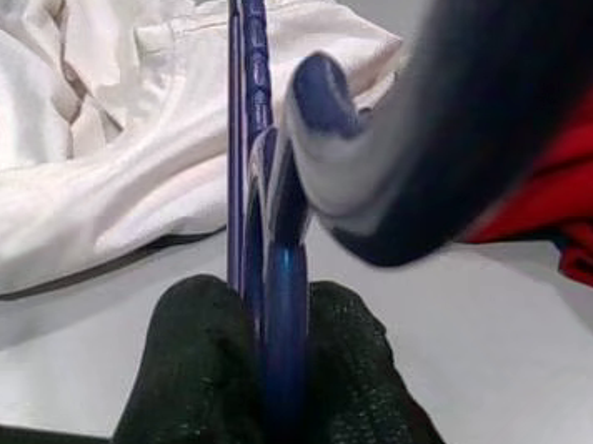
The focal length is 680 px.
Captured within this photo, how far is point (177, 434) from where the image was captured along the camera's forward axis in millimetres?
58

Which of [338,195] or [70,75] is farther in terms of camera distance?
[70,75]

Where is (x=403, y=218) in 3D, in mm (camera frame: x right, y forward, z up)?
(8, 55, 0)

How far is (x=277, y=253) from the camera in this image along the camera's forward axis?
0.07 metres

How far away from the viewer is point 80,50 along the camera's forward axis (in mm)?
409

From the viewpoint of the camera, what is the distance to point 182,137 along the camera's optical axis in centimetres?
31.1

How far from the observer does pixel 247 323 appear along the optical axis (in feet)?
0.25

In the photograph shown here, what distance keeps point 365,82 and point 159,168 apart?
6.24 inches

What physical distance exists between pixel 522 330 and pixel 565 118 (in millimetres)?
240

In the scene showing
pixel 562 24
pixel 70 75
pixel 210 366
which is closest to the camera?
pixel 562 24

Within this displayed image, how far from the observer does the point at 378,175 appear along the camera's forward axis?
0.182ft

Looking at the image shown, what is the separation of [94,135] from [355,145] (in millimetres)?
317

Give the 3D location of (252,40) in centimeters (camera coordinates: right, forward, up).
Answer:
(-1.0, 15.1, 4.0)

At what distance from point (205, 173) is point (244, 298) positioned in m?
0.22

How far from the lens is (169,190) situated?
11.86 inches

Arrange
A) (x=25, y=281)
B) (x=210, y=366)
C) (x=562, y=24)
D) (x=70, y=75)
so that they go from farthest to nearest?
(x=70, y=75), (x=25, y=281), (x=210, y=366), (x=562, y=24)

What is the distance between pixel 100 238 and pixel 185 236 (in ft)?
0.14

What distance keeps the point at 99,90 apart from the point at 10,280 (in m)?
0.15

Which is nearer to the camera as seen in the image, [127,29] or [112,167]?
[112,167]

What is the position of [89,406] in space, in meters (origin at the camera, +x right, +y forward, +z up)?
(-0.075, 0.231, -0.067)

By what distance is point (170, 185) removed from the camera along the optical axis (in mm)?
304

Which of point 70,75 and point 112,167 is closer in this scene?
point 112,167

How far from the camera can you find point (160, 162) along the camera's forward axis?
30.7 cm
